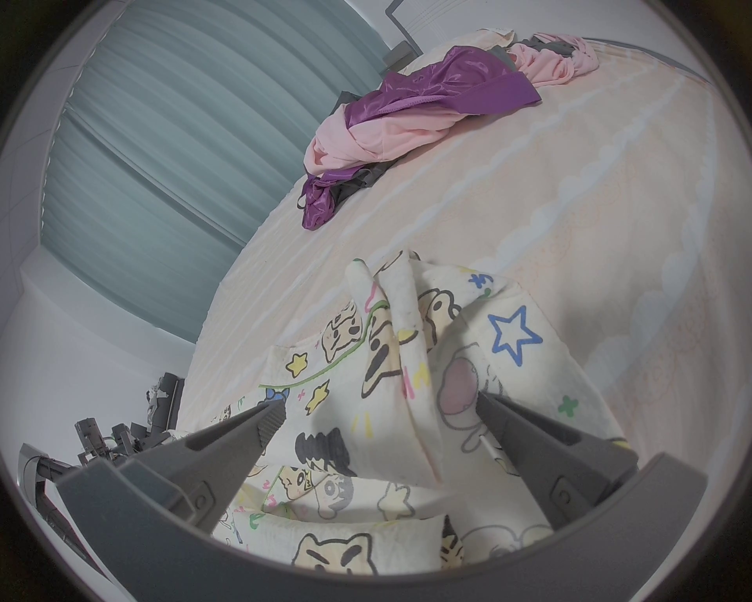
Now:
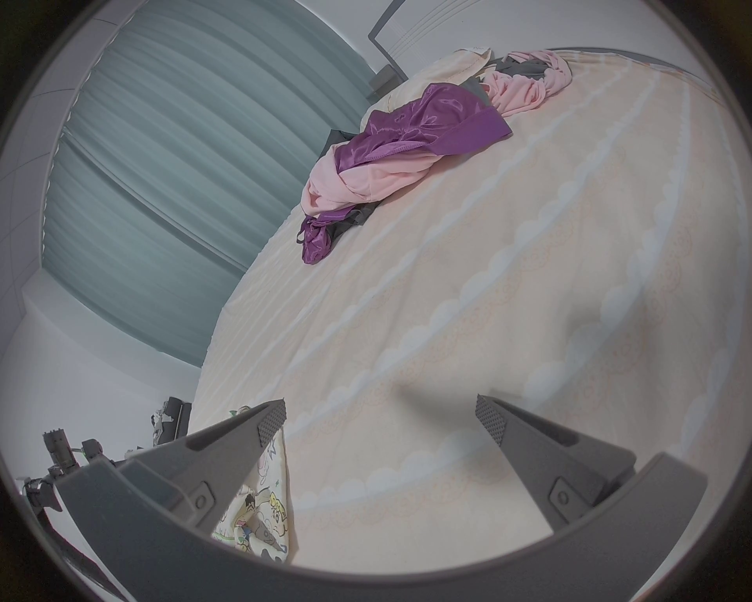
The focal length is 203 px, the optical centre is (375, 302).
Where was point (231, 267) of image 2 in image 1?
[231, 242]
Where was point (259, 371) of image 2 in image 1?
[249, 345]
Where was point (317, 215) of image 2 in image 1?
[321, 174]
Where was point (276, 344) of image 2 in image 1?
[268, 315]
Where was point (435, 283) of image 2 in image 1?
[463, 238]
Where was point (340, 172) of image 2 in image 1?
[350, 127]
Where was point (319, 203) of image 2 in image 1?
[324, 161]
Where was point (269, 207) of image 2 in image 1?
[272, 181]
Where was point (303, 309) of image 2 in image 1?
[300, 275]
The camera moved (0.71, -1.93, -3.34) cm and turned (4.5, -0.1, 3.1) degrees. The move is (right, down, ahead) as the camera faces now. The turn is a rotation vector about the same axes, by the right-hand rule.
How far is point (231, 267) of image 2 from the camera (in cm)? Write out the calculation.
In image 1: (231, 242)
Lens distortion: too large to triangulate
Depth ≈ 142.6 cm
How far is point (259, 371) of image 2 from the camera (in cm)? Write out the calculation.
In image 1: (249, 345)
Lens distortion: too large to triangulate
Depth ≈ 30.6 cm
